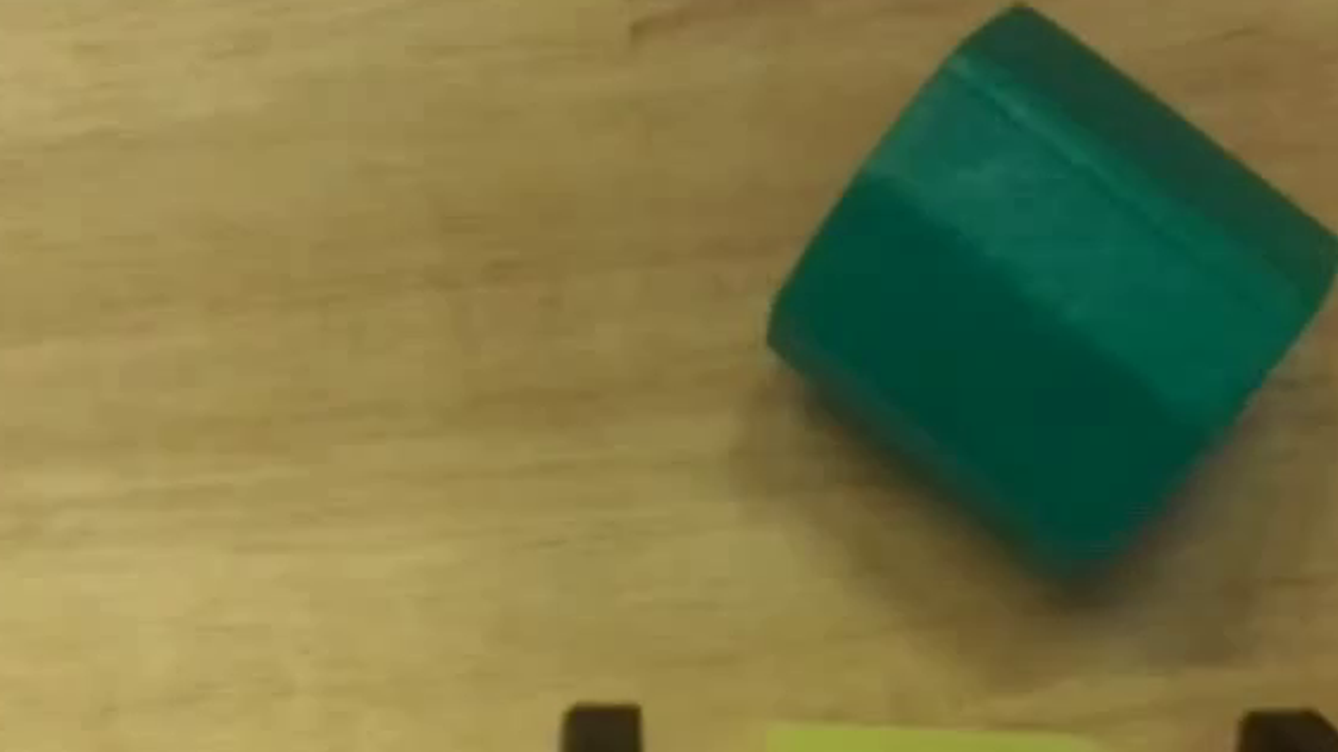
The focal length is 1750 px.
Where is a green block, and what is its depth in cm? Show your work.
Location: (1053, 291)
Edges: (872, 158), (1225, 429)
Apparent span = √((1225 - 872)² + (429 - 158)²) = 445 px
Actual span ≈ 3.7 cm
Distance = focal length × actual span / apparent span = 1750 × 3.7 / 445 = 14.6 cm
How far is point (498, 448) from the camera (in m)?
0.186
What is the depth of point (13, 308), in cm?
18.9
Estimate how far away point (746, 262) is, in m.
0.187
